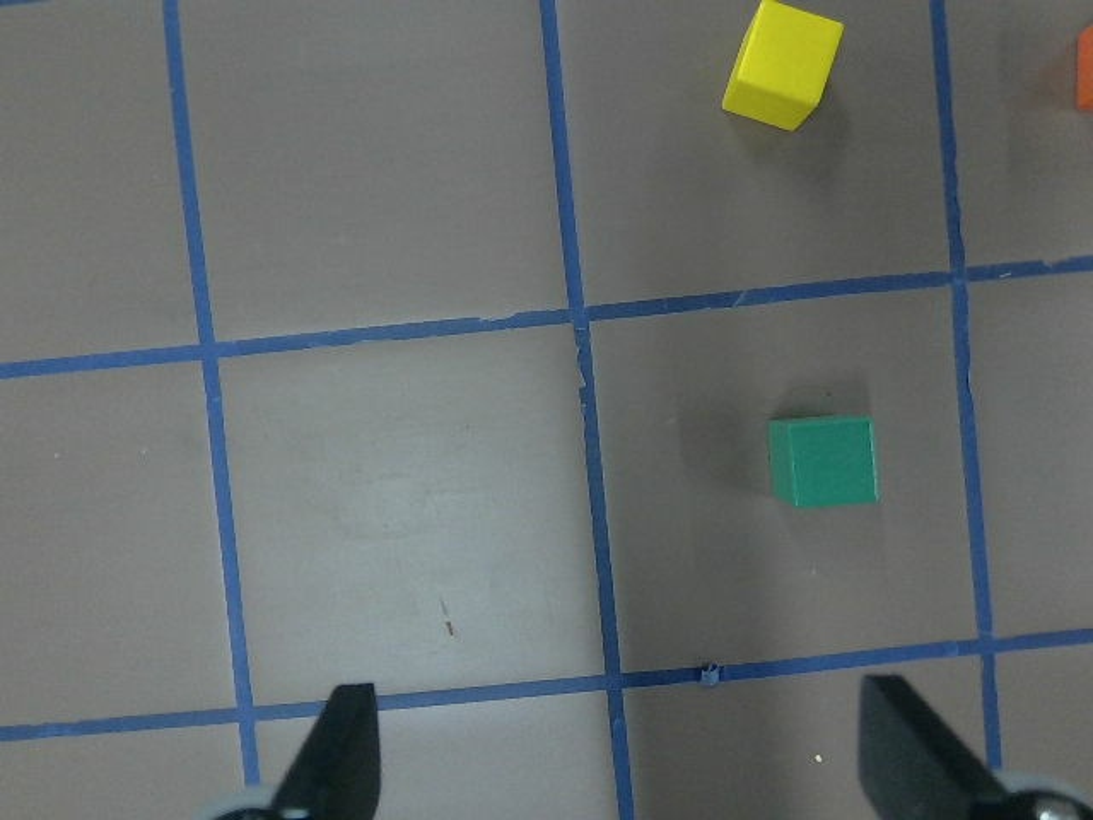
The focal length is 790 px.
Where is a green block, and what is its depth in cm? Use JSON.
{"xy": [822, 456], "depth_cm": 45.4}
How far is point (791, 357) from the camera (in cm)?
50.3
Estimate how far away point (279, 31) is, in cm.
50.0
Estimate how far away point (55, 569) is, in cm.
51.4
